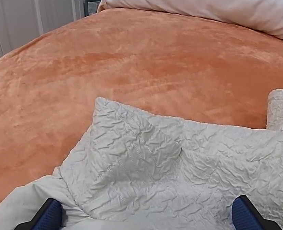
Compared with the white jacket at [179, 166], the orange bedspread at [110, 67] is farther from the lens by 188 millimeters.
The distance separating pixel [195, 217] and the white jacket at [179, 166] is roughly 32 millimeters.
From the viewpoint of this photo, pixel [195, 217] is 102 millimeters away.
